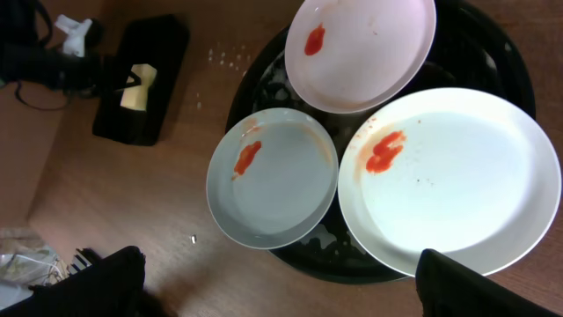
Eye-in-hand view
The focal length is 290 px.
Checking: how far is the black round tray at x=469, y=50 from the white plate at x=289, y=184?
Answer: 25.3cm.
